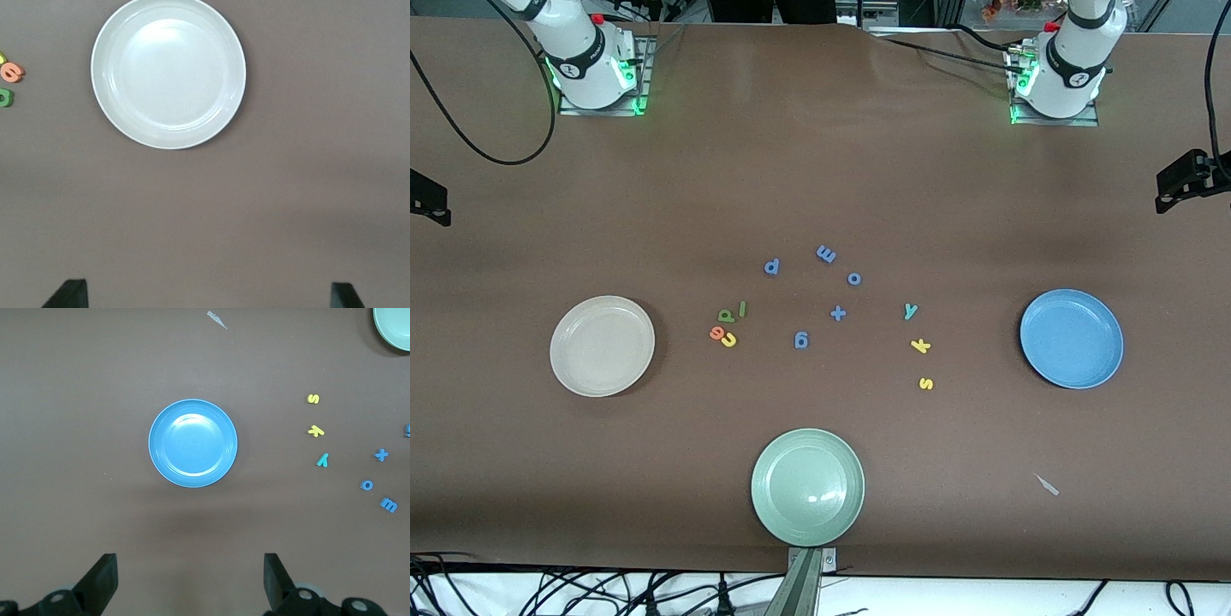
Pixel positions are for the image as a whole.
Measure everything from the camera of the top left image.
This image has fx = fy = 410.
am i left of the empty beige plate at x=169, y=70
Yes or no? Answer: No
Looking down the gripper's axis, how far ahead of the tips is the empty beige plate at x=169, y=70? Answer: Around 39.9 centimetres forward.
